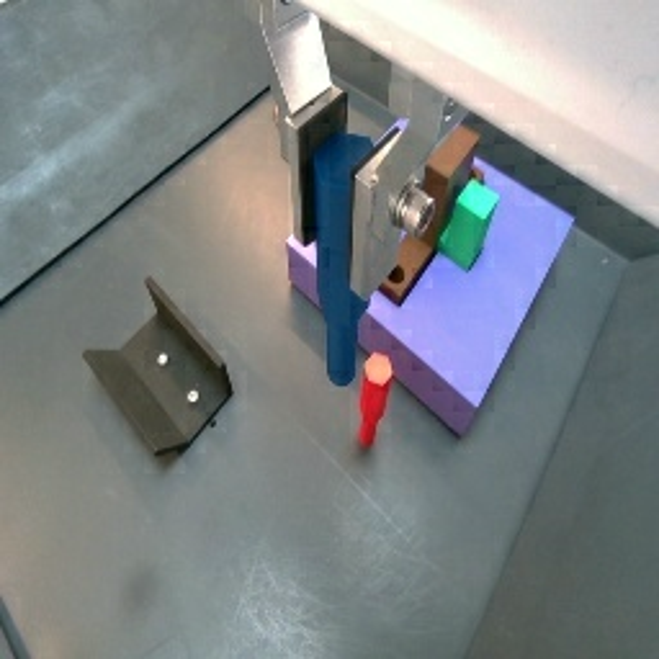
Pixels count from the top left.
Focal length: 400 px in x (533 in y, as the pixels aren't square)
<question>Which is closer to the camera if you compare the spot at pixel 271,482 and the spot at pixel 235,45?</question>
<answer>Between the spot at pixel 271,482 and the spot at pixel 235,45, the one that comes first in depth is the spot at pixel 271,482.</answer>
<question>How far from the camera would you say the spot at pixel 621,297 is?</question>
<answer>The camera sees the spot at pixel 621,297 at a depth of 45.4 centimeters.</answer>
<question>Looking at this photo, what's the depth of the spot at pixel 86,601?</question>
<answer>The scene depth at the spot at pixel 86,601 is 33.5 centimeters.</answer>
